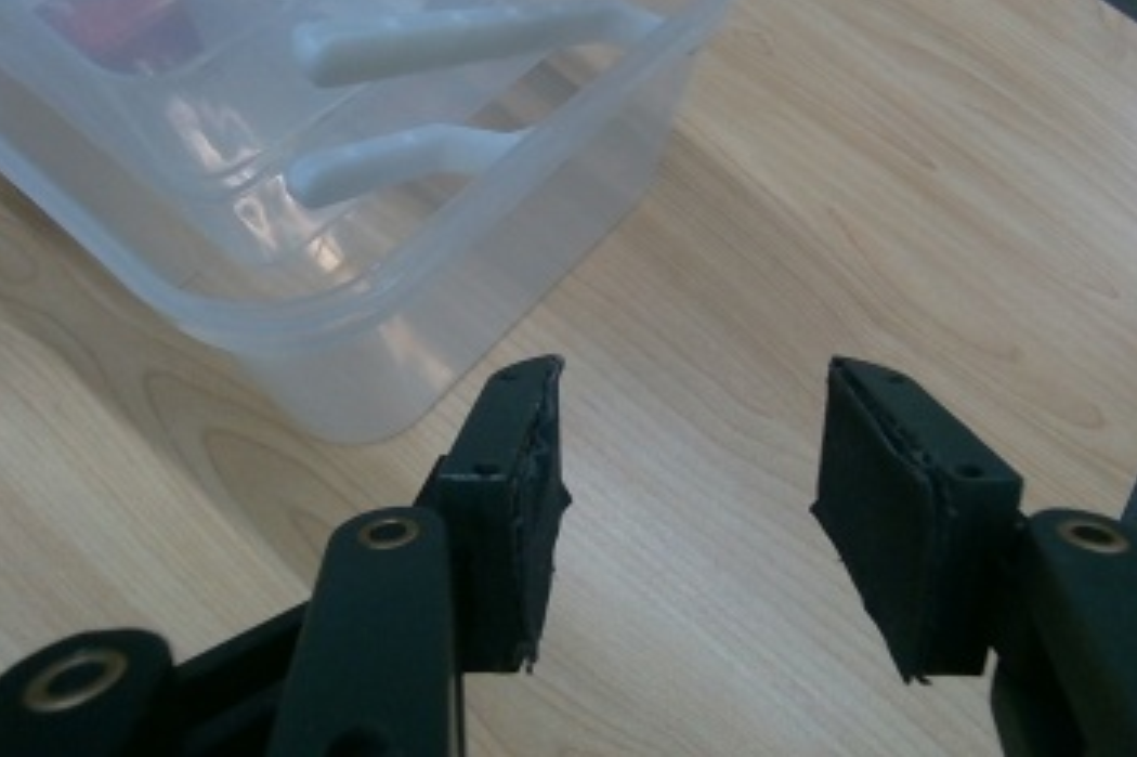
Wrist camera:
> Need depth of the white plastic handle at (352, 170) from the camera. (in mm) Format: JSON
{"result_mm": 267}
